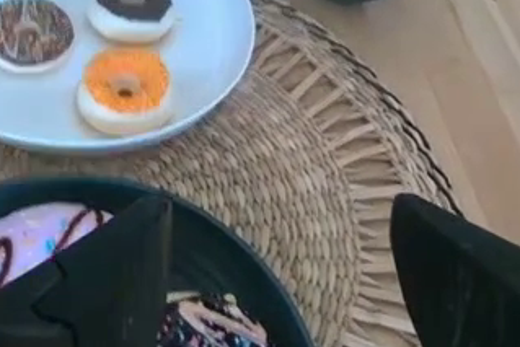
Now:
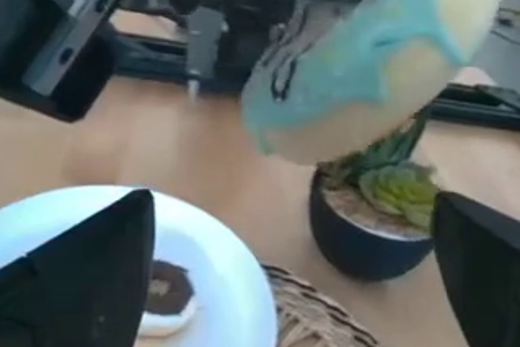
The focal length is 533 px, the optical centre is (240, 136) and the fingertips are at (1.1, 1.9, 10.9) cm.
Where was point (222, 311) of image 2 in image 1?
[201, 24]
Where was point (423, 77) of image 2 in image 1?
out of view
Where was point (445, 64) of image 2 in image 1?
out of view
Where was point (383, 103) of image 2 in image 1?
out of view
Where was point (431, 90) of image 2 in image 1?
out of view
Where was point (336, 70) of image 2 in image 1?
out of view
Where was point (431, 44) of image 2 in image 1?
out of view
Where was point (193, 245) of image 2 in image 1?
out of view
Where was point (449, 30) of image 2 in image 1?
out of view
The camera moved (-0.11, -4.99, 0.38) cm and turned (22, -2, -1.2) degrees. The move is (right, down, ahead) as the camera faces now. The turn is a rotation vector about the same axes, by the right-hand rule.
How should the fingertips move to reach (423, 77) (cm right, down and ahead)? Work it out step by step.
Match in image 1: out of view, so can't triangulate
Depth ≈ 13.1 cm
Right of the camera = (x - centre x) * depth / focal length = (423 - 240) * 13.1 / 533 = 4.5 cm
Down from the camera = (y - centre y) * depth / focal length = (77 - 136) * 13.1 / 533 = -1.5 cm
Offset = (right, down, depth) - fingertips = (4.5, -1.5, 13.1) - (1.1, 1.9, 10.9) = (3.4, -3.4, 2.2) cm
Between the fingers? no
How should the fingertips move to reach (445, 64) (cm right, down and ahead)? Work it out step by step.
Match in image 1: out of view, so can't triangulate
Depth ≈ 12.9 cm
Right of the camera = (x - centre x) * depth / focal length = (445 - 240) * 12.9 / 533 = 5.0 cm
Down from the camera = (y - centre y) * depth / focal length = (64 - 136) * 12.9 / 533 = -1.7 cm
Offset = (right, down, depth) - fingertips = (5.0, -1.7, 12.9) - (1.1, 1.9, 10.9) = (3.9, -3.6, 2.0) cm
Between the fingers? no
